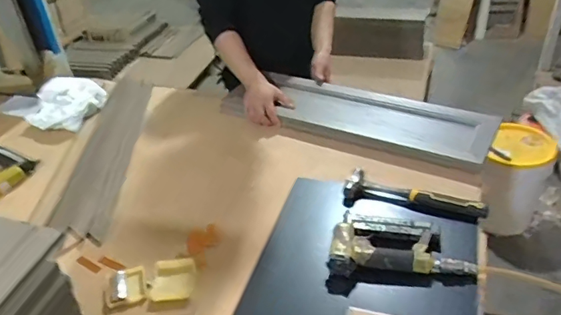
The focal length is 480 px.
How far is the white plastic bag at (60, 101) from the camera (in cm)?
134.8
